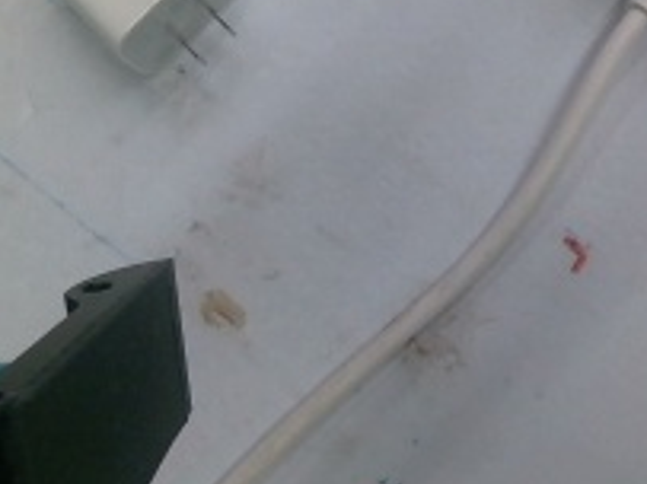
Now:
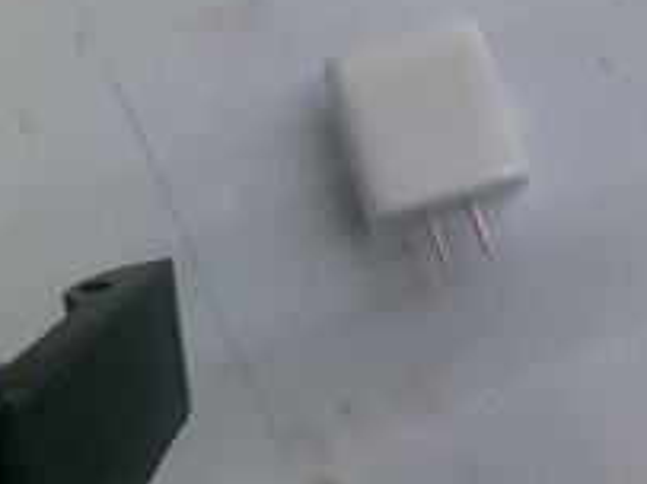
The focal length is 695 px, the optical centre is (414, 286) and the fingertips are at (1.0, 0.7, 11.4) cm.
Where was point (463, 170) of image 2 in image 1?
out of view
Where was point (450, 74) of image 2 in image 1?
out of view
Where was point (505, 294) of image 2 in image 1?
[279, 68]
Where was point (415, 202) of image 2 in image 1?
[143, 15]
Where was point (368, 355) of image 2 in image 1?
[193, 175]
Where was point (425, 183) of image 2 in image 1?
out of view
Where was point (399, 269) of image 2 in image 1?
[186, 92]
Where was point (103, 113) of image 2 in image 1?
out of view
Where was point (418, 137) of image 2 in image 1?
out of view
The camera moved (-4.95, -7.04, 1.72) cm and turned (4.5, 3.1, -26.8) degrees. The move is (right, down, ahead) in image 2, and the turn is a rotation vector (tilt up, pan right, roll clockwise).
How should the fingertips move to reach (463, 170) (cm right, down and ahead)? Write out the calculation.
Same point in image 1: out of view, so can't triangulate
Depth ≈ 18.7 cm
Right of the camera = (x - centre x) · depth / focal length = (463 - 414) · 18.7 / 695 = 1.3 cm
Down from the camera = (y - centre y) · depth / focal length = (170 - 286) · 18.7 / 695 = -3.1 cm
From the fingertips = (right, down, depth) - fingertips = (1.3, -3.1, 18.7) - (1.0, 0.7, 11.4) = (0.3, -3.8, 7.3) cm
Between the fingers? no
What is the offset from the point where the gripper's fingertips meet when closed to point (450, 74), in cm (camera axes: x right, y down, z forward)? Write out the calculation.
Same point in image 1: out of view, so can't triangulate
Depth ≈ 19.0 cm
Right of the camera = (x - centre x) · depth / focal length = (450 - 414) · 19.0 / 695 = 1.0 cm
Down from the camera = (y - centre y) · depth / focal length = (74 - 286) · 19.0 / 695 = -5.8 cm
From the fingertips = (right, down, depth) - fingertips = (1.0, -5.8, 19.0) - (1.0, 0.7, 11.4) = (0.0, -6.5, 7.6) cm
Between the fingers? no
